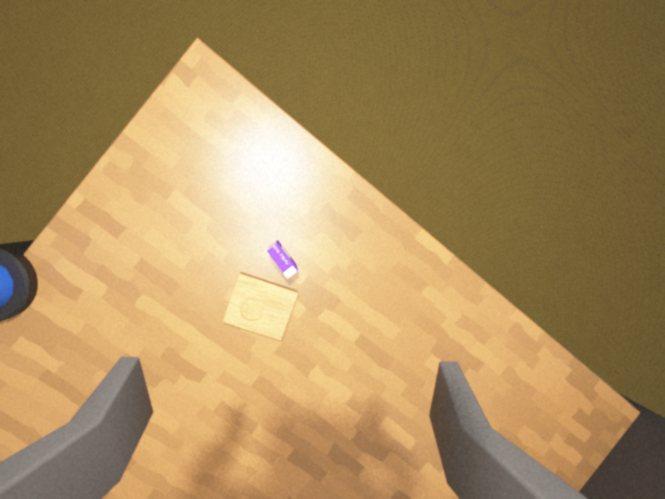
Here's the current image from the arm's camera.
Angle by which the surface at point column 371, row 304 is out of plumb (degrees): 90
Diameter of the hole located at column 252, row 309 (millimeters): 29
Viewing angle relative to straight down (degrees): 9
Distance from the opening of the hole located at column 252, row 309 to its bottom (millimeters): 5
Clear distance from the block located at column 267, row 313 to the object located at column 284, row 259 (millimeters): 20
